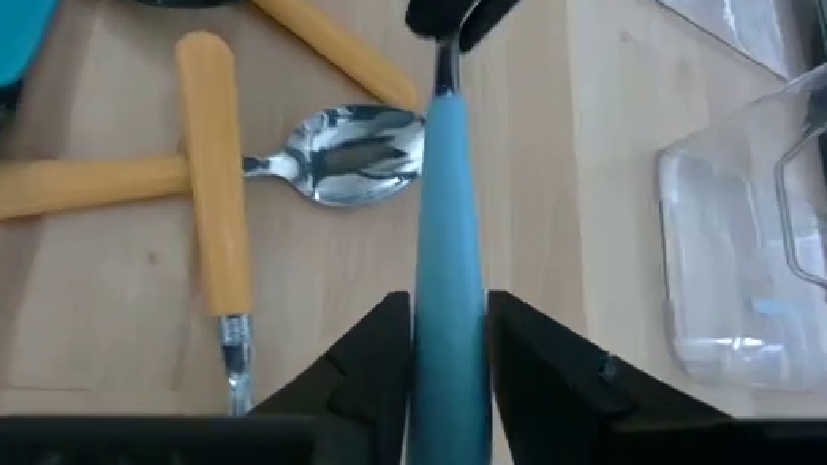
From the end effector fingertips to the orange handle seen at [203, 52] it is 12 centimetres.
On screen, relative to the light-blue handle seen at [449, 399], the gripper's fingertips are higher.
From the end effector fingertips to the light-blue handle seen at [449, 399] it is 2 centimetres.
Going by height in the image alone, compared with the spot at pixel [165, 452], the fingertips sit higher.
